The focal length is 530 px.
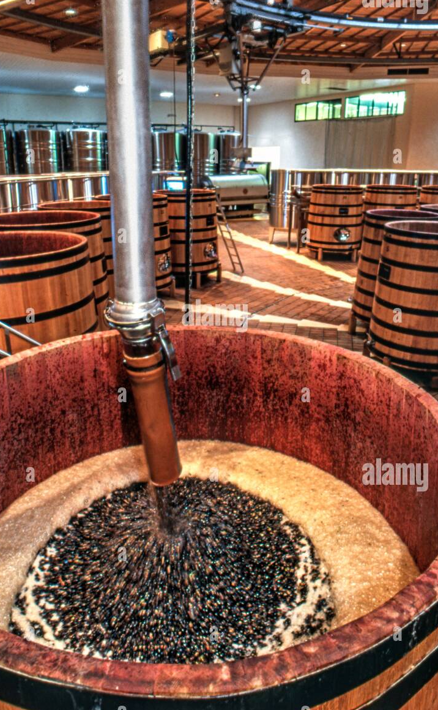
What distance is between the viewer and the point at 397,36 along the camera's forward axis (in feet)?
38.5

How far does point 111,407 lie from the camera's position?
2830 mm

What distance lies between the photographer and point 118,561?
215 cm

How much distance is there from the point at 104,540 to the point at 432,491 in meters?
1.34

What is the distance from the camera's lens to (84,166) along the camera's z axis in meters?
15.1

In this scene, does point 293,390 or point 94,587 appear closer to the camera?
point 94,587

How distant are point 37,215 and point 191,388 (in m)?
2.64

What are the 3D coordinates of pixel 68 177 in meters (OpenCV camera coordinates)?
(-2.34, -2.77, 8.27)

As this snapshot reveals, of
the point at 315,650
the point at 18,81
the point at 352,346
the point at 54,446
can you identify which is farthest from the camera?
the point at 18,81

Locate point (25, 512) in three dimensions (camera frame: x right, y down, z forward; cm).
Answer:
(-86, 70, 238)

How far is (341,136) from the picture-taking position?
62.9 feet

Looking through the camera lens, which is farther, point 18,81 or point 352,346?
point 18,81

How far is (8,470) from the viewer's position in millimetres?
2415

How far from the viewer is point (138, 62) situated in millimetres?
1647

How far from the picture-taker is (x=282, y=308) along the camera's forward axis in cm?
690

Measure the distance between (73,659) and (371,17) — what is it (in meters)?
12.1

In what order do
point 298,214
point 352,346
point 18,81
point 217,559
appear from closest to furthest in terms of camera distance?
point 217,559 → point 352,346 → point 298,214 → point 18,81

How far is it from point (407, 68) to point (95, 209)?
12863 millimetres

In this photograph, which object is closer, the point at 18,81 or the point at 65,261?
the point at 65,261

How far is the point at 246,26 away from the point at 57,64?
581 centimetres

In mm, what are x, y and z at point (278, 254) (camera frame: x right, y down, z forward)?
(1191, -2022, 10769)

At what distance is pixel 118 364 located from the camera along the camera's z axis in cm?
276

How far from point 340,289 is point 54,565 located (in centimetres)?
666
